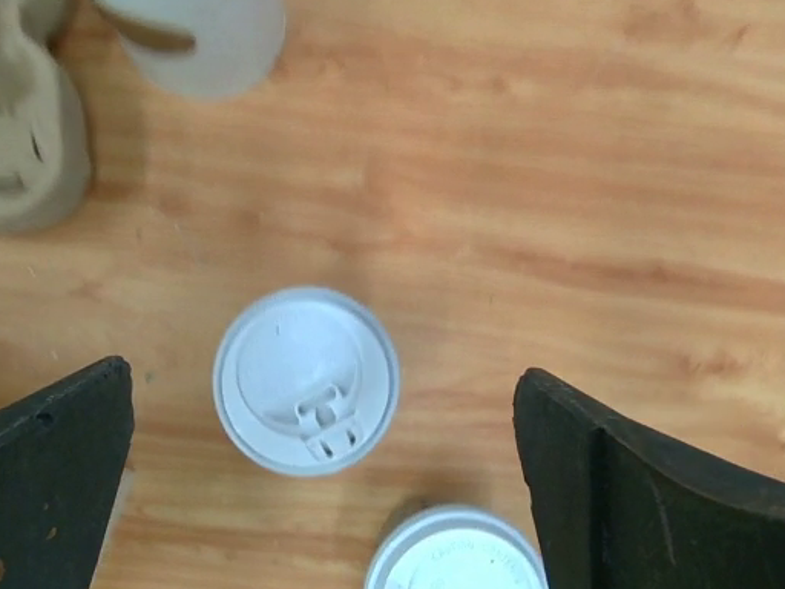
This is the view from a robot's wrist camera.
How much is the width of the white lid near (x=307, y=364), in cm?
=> Something like 8.5 centimetres.
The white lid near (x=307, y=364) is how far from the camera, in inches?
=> Estimated at 12.1 inches.
